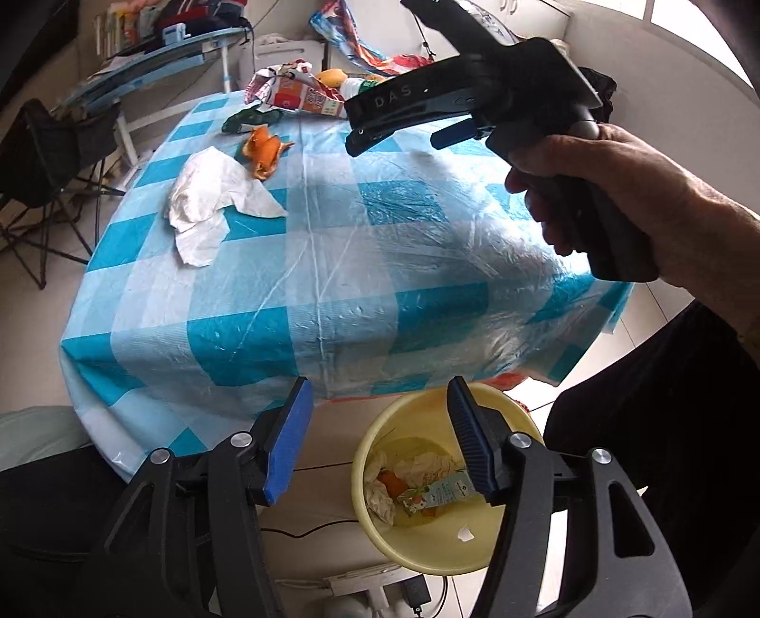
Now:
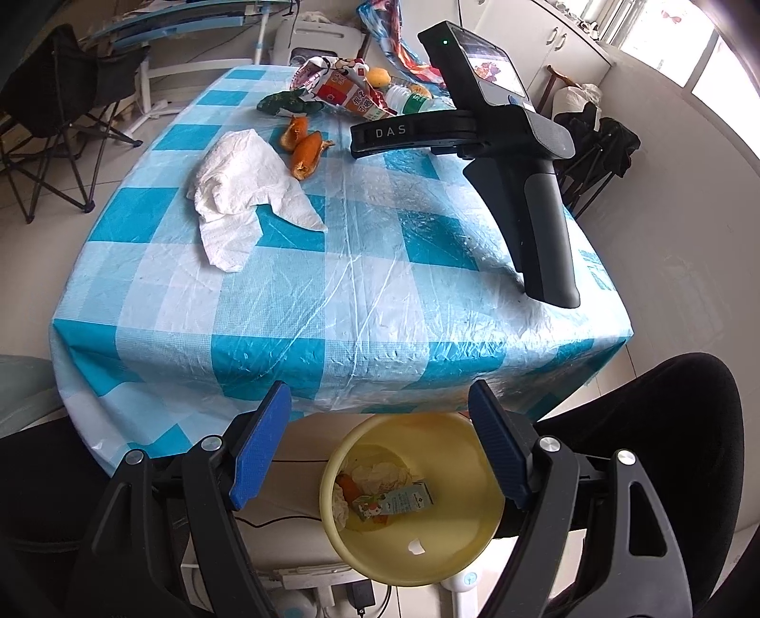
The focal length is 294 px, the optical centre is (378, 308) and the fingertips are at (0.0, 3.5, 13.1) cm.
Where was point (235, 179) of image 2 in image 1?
[200, 191]
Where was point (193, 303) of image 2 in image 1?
[172, 298]
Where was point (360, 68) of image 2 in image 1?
[303, 66]
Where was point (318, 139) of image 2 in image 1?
[276, 141]
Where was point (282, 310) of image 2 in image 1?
[247, 288]
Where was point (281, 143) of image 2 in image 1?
[244, 154]
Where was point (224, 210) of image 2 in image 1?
[194, 218]
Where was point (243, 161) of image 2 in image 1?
[207, 174]
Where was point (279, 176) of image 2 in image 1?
[241, 180]
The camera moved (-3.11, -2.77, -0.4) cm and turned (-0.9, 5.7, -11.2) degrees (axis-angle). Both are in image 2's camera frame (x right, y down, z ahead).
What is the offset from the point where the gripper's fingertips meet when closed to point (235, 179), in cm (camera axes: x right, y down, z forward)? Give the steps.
In image 1: (200, 191)
Lens distortion: too large to triangulate
Depth ≈ 15.8 cm
Right of the camera ≈ -9.1 cm
Down from the camera ≈ -8.2 cm
Offset = (right, down, depth) - fingertips = (-9.1, -8.2, 15.8) - (0.0, 3.5, 13.1) = (-9.1, -11.7, 2.7) cm
Between the fingers? no
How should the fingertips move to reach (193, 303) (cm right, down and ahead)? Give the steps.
In image 1: (172, 298)
Lens distortion: too large to triangulate
Depth ≈ 12.4 cm
Right of the camera ≈ -9.1 cm
Down from the camera ≈ -0.3 cm
Offset = (right, down, depth) - fingertips = (-9.1, -0.3, 12.4) - (0.0, 3.5, 13.1) = (-9.1, -3.8, -0.7) cm
Between the fingers? no
